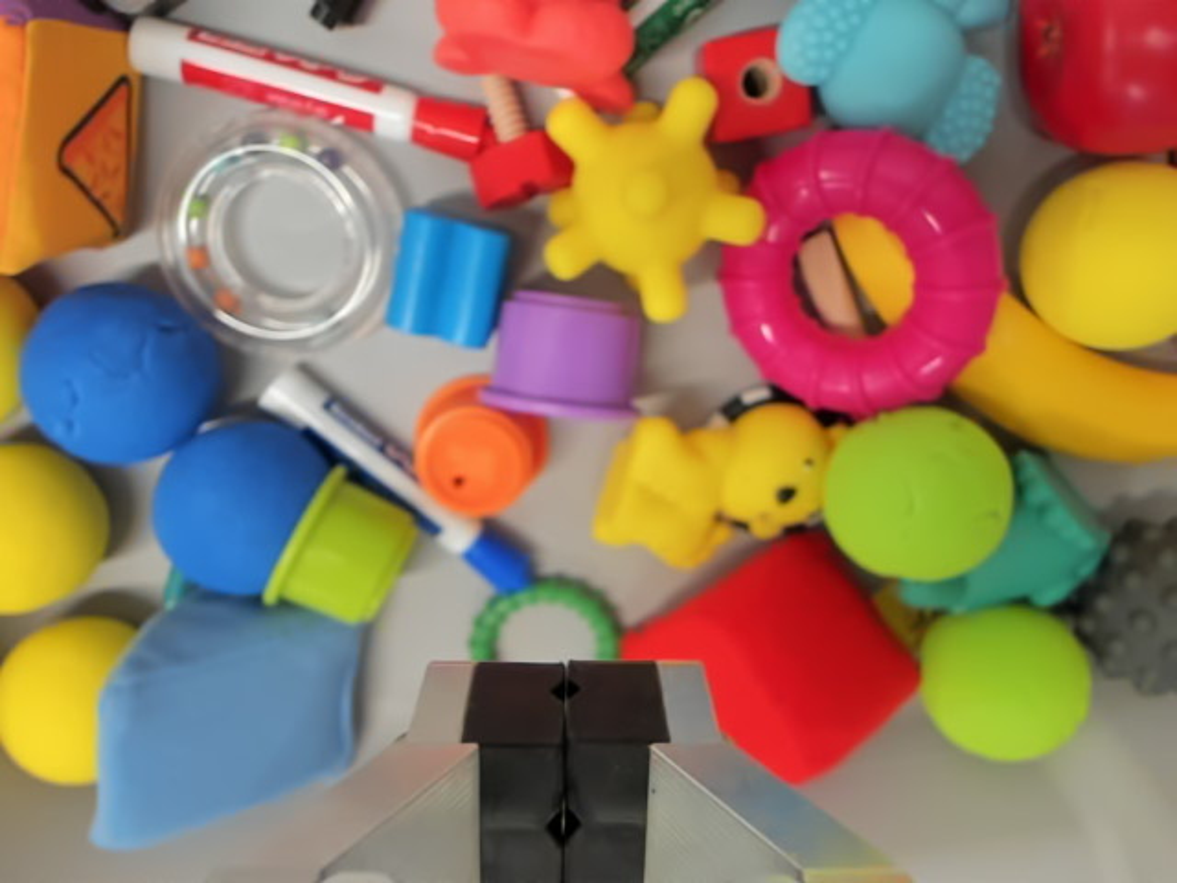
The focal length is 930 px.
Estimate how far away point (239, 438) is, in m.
0.323
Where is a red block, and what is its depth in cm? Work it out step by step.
Pixel: (806, 672)
Endpoints: (716, 585), (841, 760)
Size in pixels = √((841 − 716)² + (760 − 585)²) = 215 px
Actual size ≈ 7.4 cm
Distance from the camera = focal length × actual size ÷ size in pixels = 930 × 7.4 ÷ 215 = 32.0 cm
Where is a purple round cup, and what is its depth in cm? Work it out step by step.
Pixel: (571, 350)
Endpoints: (500, 347), (638, 367)
Size in pixels = √((638 − 500)² + (367 − 347)²) = 139 px
Actual size ≈ 4.8 cm
Distance from the camera = focal length × actual size ÷ size in pixels = 930 × 4.8 ÷ 139 = 32.1 cm
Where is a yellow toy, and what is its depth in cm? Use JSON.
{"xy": [648, 197], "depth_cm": 28.2}
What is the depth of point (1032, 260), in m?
0.312
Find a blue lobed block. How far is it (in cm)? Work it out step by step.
Pixel: (451, 262)
Endpoints: (437, 335), (461, 222)
Size in pixels = √((461 − 437)² + (335 − 222)²) = 116 px
Actual size ≈ 3.9 cm
Distance from the camera = focal length × actual size ÷ size in pixels = 930 × 3.9 ÷ 116 = 31.3 cm
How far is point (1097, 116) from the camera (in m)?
0.280
